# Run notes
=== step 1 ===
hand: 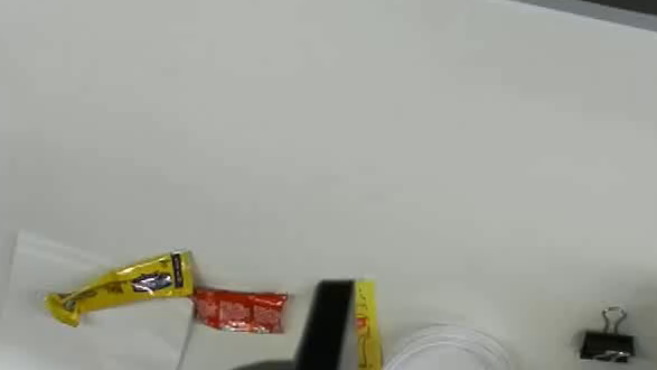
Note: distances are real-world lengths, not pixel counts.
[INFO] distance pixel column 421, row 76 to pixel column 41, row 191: 9.8 inches
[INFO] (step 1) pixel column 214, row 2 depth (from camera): 18.5 inches
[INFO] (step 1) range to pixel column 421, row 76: 18.6 inches
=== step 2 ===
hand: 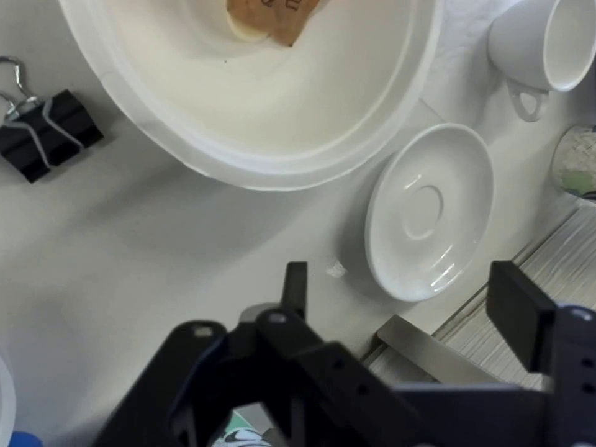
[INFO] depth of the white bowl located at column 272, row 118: 8.3 inches
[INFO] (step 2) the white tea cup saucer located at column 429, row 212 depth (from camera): 11.9 inches
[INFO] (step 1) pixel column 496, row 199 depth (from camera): 19.7 inches
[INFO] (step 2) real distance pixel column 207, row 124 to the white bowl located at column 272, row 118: 1.5 inches
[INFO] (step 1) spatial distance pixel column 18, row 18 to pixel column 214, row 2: 4.4 inches
